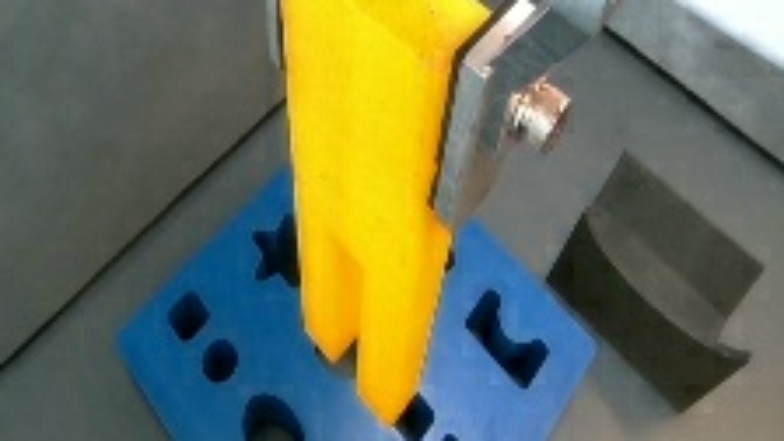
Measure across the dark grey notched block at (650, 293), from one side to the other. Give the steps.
True span: about 11.4 cm
Edges: (605, 339), (716, 228)
Span in the image = sqrt((716 - 605)^2 + (339 - 228)^2) = 157 px
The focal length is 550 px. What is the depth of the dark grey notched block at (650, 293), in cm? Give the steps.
Distance from the camera = focal length * true span / span in the image = 550 * 11.4 / 157 = 39.9 cm
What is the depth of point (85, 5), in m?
0.397
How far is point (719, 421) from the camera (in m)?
0.394
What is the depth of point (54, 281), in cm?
39.9
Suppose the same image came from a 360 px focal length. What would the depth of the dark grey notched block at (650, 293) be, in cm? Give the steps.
Distance from the camera = focal length * true span / span in the image = 360 * 11.4 / 157 = 26.1 cm
